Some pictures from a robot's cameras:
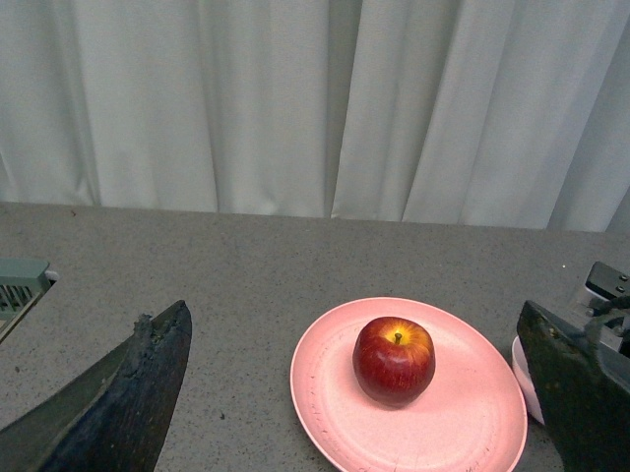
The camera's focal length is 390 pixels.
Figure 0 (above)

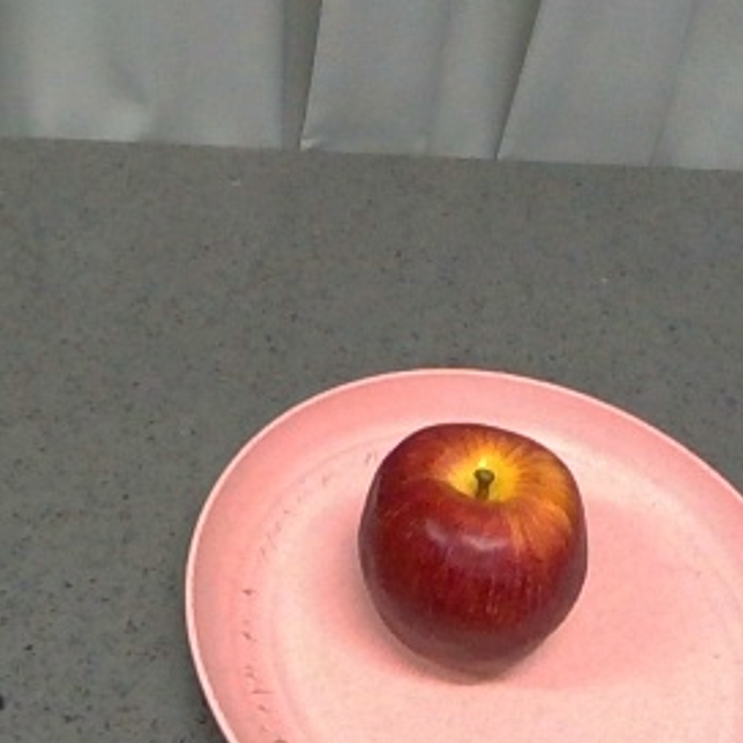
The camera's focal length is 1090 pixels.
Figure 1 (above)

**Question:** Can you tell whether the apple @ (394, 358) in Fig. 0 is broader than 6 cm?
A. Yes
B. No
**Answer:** A. Yes

